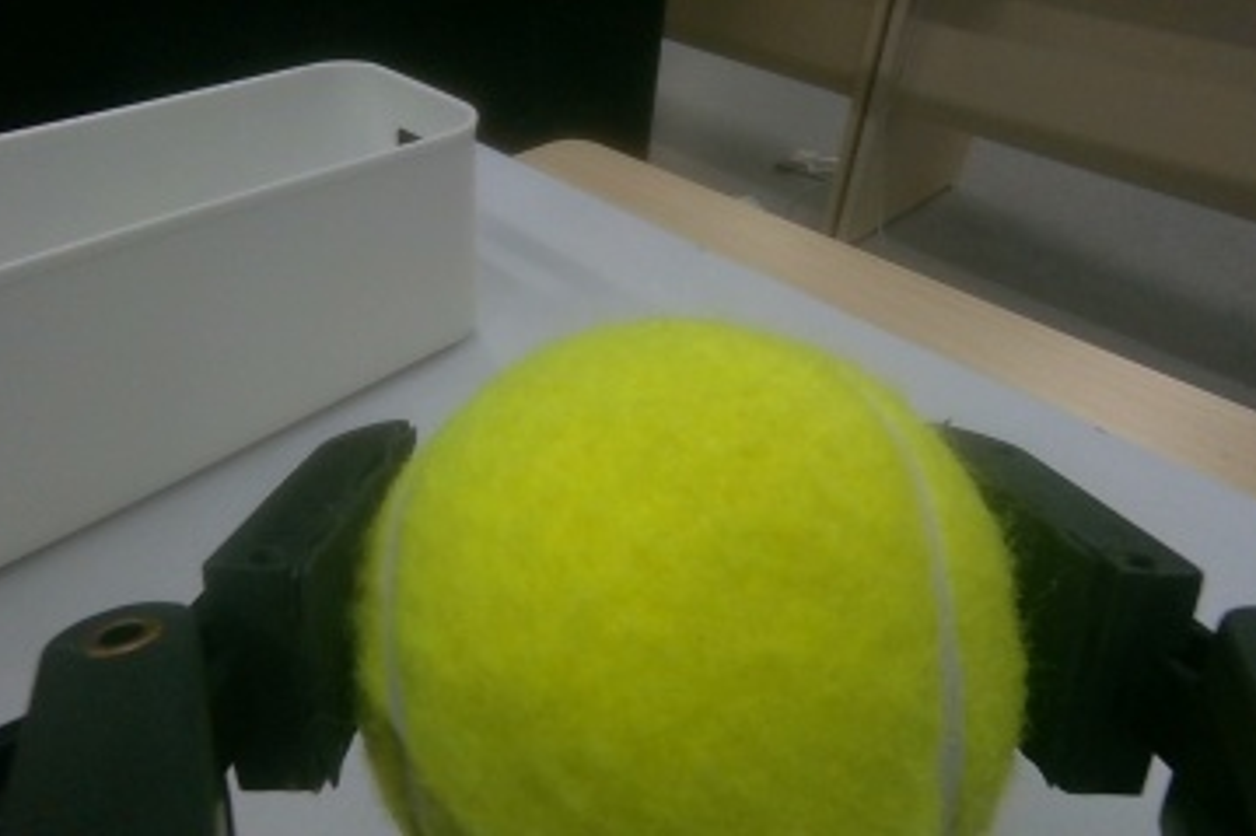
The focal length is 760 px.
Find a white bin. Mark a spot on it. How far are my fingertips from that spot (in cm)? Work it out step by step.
Where the fingertips would meet: pixel (653, 460), depth ~ 11.2 cm
White bin: pixel (148, 271), depth ~ 21.6 cm
Ahead = object depth - fingertip depth = 21.6 - 11.2 = 10.4 cm
Right of the fingertips ~ -13.6 cm
Down from the fingertips ~ -4.8 cm
Distance = sqrt(ahead**2 + right**2 + down**2) = sqrt(10.4**2 + (-13.6)**2 + (-4.8)**2) = 17.8 cm
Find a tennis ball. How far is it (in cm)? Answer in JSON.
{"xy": [690, 645], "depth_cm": 5.0}
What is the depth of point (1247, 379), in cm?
146.2
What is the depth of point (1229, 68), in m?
1.166
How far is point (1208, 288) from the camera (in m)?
1.704
